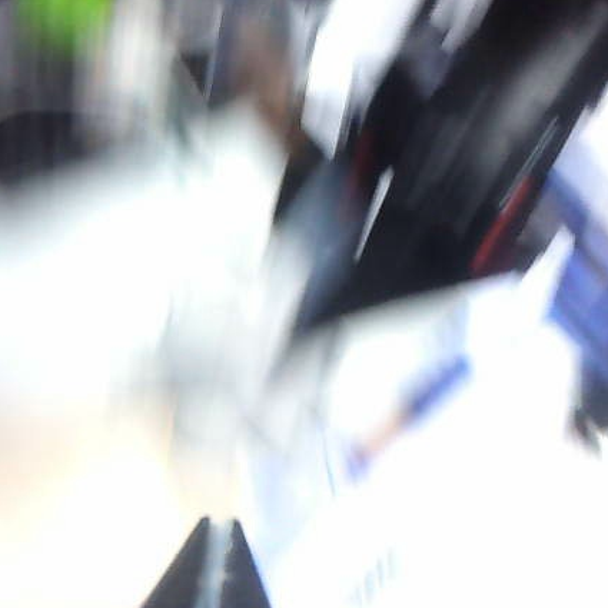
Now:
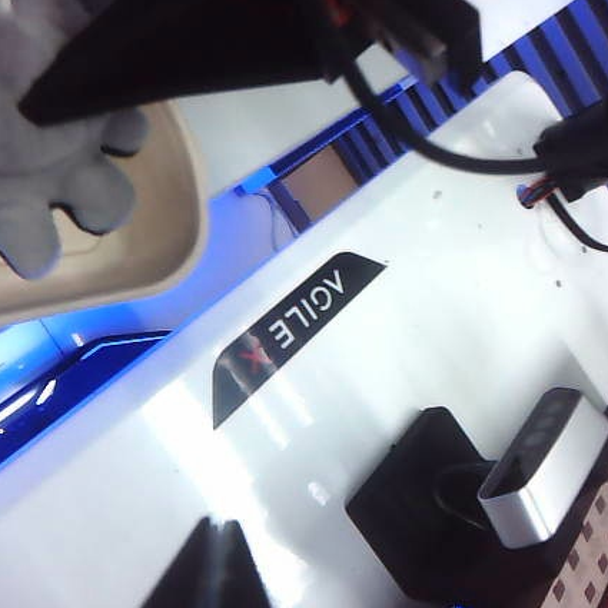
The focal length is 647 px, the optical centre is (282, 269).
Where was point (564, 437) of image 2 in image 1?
out of view
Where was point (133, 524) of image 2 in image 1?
out of view
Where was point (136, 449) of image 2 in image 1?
out of view
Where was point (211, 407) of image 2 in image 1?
out of view
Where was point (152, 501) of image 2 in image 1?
out of view
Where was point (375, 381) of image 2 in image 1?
out of view
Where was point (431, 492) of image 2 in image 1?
out of view
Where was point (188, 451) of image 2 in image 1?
out of view
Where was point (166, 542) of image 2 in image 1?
out of view
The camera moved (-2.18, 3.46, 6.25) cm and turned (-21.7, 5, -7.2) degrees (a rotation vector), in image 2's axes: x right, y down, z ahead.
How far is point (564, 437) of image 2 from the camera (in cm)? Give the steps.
Match in image 1: out of view, so can't triangulate
Estimated depth ≈ 28.1 cm
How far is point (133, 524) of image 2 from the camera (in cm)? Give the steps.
Match in image 1: out of view, so can't triangulate
Estimated depth ≈ 28.1 cm
